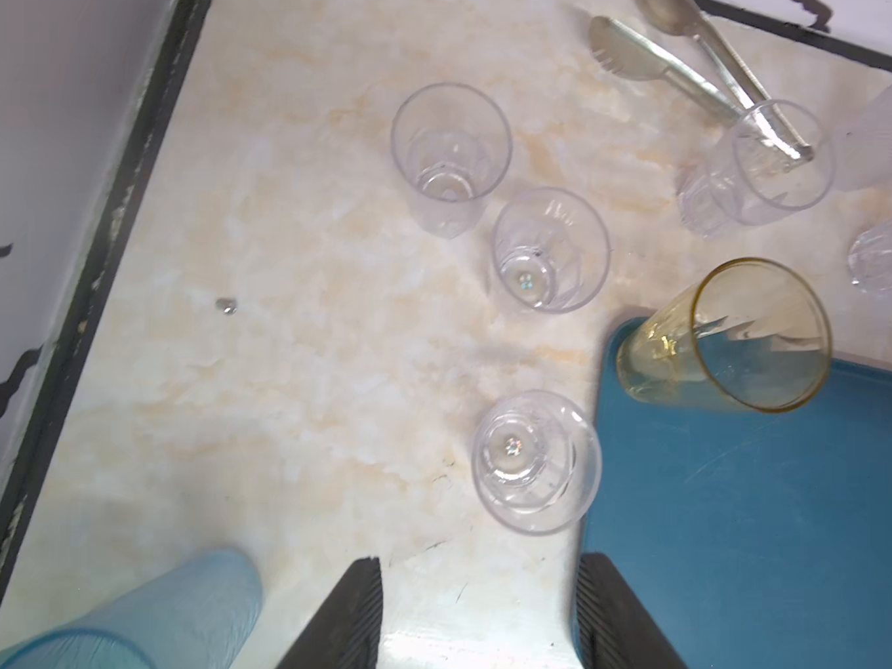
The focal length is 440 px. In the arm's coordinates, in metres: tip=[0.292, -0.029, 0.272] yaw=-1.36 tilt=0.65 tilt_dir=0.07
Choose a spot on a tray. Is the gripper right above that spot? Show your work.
Tray: at (803, 536)
Spot straight below the gripper: (440, 465)
Offset right in the image ≈ 0.301 m
Offset up in the image ≈ -0.058 m
Image right, in the arm's axes = (cos(yaw), sin(yaw)) = (cos(-1.36), sin(-1.36)) = (0.209, -0.978)
Image up, in the arm's axes = (-sin(yaw), cos(yaw)) = (0.978, 0.209)
Move = offset right × image right + offset up × image up = 0.301 × (0.209, -0.978) + (-0.058) × (0.978, 0.209) = (0.006, -0.306) m
Target = tip + move = (0.292, -0.029) + (0.006, -0.306) = (0.298, -0.335) m
Distance to move = √(0.006² + (-0.306)²) = 0.306 m
Lined up (within 0.02 m)? 0.306 ≥ 0.02, so no
